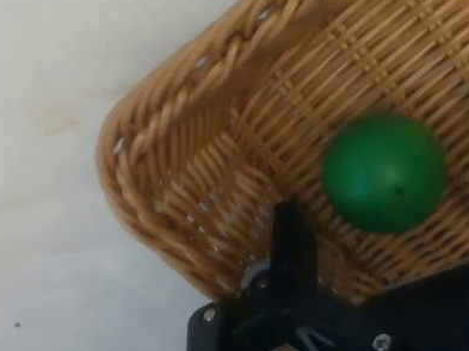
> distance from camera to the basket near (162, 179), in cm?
25.0 cm.
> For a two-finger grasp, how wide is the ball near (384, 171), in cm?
4.5 cm.
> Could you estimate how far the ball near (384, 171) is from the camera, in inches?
9.7 in.
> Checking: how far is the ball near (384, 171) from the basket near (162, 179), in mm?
76 mm.
